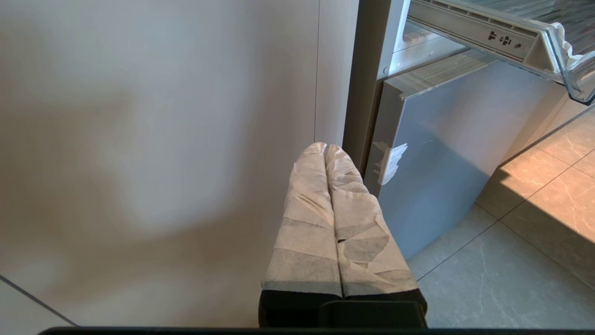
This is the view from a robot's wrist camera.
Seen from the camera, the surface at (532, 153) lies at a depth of 58.7 inches.
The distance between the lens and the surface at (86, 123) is 11.5 inches.
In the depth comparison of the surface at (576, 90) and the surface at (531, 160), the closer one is the surface at (576, 90).
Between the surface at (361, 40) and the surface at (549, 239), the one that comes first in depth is the surface at (361, 40).
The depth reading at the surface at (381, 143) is 20.9 inches.
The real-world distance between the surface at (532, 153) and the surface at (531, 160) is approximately 2.2 inches.
